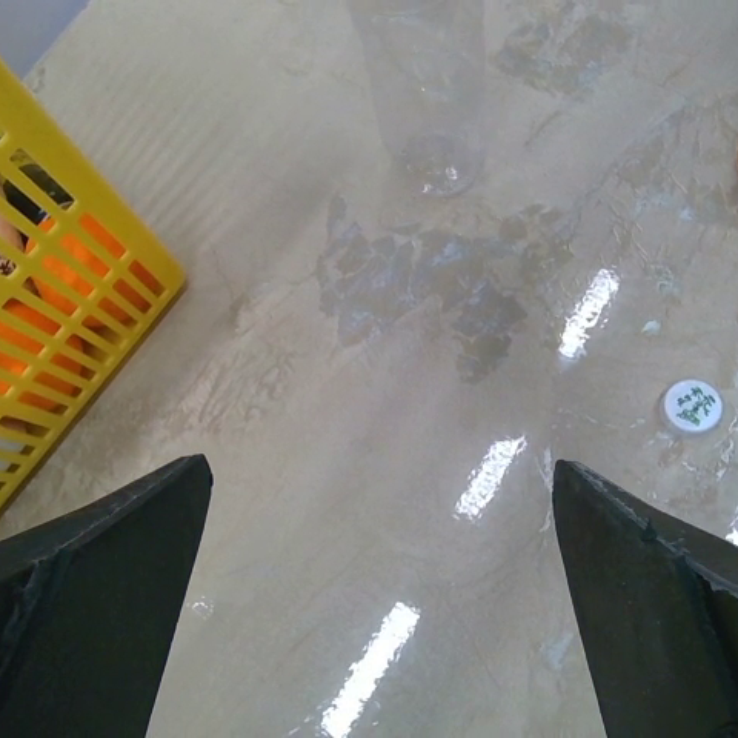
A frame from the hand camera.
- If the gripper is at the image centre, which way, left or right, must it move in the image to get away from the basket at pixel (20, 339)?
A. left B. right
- B. right
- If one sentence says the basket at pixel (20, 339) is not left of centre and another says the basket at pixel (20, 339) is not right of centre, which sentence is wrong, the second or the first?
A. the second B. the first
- B. the first
